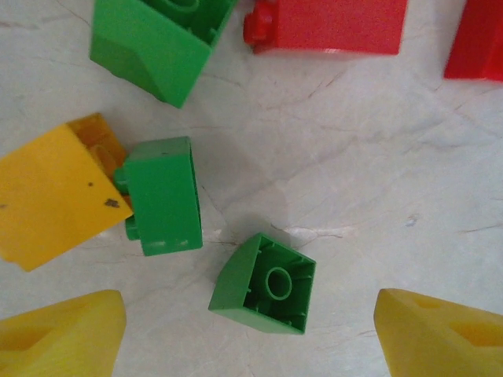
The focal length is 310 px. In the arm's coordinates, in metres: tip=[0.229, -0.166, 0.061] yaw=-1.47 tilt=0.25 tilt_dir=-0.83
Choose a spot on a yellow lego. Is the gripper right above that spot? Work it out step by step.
Yellow lego: at (51, 196)
Where the gripper would land: (227, 237)
Error right in the image ≈ -0.055 m
Error up in the image ≈ 0.034 m
Image right, in the arm's axes = (cos(yaw), sin(yaw)) = (cos(-1.47), sin(-1.47)) = (0.101, -0.995)
Image up, in the arm's axes = (-sin(yaw), cos(yaw)) = (0.995, 0.101)
Move = error right * image right + error up * image up = -0.055 * (0.101, -0.995) + 0.034 * (0.995, 0.101) = (0.028, 0.058) m
Goal = tip + move = (0.229, -0.166) + (0.028, 0.058) = (0.257, -0.108) m
Distance to move = sqrt(0.028^2 + 0.058^2) = 0.064 m
Lined up (within 0.02 m)? 0.064 >= 0.02, so no
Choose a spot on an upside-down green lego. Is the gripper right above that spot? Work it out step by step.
Upside-down green lego: at (266, 283)
Where the gripper would land: (227, 237)
Error right in the image ≈ 0.012 m
Error up in the image ≈ -0.011 m
Image right, in the arm's axes = (cos(yaw), sin(yaw)) = (cos(-1.47), sin(-1.47)) = (0.101, -0.995)
Image up, in the arm's axes = (-sin(yaw), cos(yaw)) = (0.995, 0.101)
Move = error right * image right + error up * image up = 0.012 * (0.101, -0.995) + (-0.011) * (0.995, 0.101) = (-0.010, -0.013) m
Goal = tip + move = (0.229, -0.166) + (-0.010, -0.013) = (0.219, -0.179) m
Distance to move = sqrt((-0.010)^2 + (-0.013)^2) = 0.016 m
Lined up (within 0.02 m)? 0.016 < 0.02, so yes
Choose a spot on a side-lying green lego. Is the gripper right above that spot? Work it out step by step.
Side-lying green lego: at (162, 195)
Where the gripper would land: (227, 237)
Error right in the image ≈ -0.024 m
Error up in the image ≈ 0.033 m
Image right, in the arm's axes = (cos(yaw), sin(yaw)) = (cos(-1.47), sin(-1.47)) = (0.101, -0.995)
Image up, in the arm's axes = (-sin(yaw), cos(yaw)) = (0.995, 0.101)
Move = error right * image right + error up * image up = -0.024 * (0.101, -0.995) + 0.033 * (0.995, 0.101) = (0.030, 0.027) m
Goal = tip + move = (0.229, -0.166) + (0.030, 0.027) = (0.259, -0.139) m
Distance to move = sqrt(0.030^2 + 0.027^2) = 0.040 m
Lined up (within 0.02 m)? 0.040 >= 0.02, so no
